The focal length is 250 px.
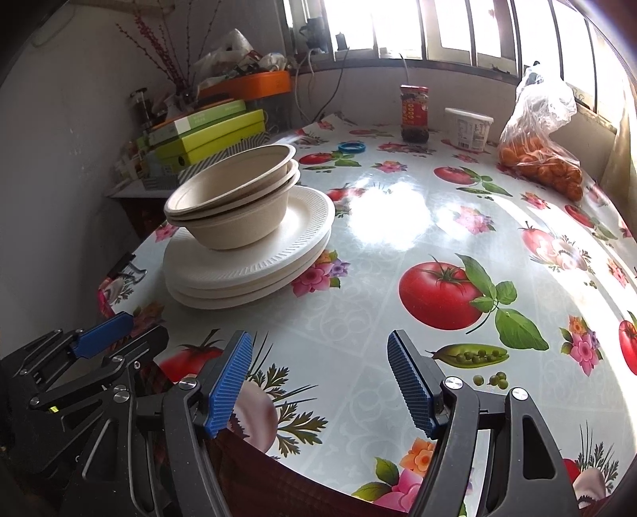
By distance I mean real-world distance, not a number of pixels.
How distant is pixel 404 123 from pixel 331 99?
1.023 feet

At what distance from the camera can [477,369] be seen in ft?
0.39

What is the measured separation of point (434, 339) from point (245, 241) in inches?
6.51

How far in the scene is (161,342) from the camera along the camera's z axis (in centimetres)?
13.4

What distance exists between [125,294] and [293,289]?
206 mm

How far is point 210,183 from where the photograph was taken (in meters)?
0.24

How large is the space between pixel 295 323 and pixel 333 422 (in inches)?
2.90

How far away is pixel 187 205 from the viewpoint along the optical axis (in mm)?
215

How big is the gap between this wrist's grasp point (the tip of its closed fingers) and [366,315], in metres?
0.05

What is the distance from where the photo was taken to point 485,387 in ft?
0.36

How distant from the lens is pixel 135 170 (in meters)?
0.71

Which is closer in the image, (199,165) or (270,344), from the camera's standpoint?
(270,344)

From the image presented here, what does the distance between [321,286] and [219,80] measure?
2.505ft

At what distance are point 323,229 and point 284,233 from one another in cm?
4.2

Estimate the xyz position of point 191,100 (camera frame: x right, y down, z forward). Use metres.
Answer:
(-0.460, -0.621, 0.642)

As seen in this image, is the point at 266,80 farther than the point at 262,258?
Yes

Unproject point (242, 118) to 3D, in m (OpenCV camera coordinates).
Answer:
(-0.197, -0.394, 0.526)

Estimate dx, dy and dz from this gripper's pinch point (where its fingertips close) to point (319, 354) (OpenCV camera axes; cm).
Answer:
(0.0, 1.6, 1.8)

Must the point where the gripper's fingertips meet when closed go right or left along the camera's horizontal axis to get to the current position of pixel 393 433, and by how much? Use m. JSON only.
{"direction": "right", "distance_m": 0.039}

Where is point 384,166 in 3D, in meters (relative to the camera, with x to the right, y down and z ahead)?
(0.107, -0.169, 0.361)

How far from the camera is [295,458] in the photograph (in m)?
0.10

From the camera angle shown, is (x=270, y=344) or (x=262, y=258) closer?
(x=270, y=344)

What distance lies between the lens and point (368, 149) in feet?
1.45

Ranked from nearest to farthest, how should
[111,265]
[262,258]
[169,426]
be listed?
[169,426], [262,258], [111,265]

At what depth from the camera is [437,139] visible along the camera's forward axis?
0.49 m

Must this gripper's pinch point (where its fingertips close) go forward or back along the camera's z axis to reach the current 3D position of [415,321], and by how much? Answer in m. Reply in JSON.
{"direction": "forward", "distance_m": 0.025}

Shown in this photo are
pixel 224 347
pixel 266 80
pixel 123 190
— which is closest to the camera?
pixel 224 347
